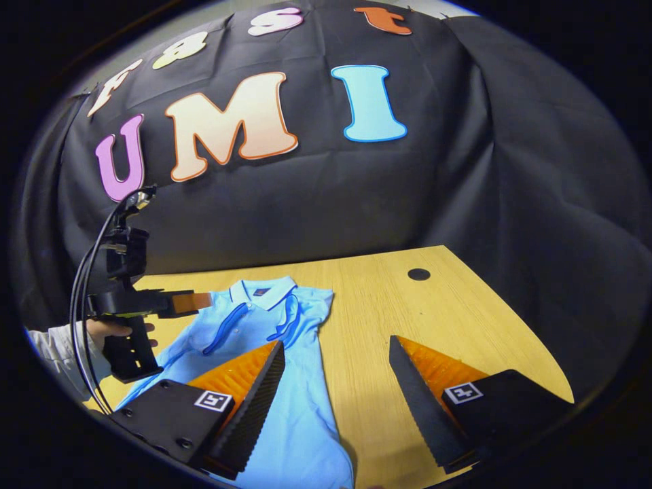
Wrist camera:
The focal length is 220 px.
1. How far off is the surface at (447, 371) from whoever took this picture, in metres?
0.082 m
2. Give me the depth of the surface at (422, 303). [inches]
15.2 in
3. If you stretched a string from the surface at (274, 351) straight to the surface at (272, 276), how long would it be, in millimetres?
454 mm
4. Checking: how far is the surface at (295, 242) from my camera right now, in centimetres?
59.7 cm
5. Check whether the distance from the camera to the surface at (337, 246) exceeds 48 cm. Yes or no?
Yes
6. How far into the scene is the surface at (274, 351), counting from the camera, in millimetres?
124 mm
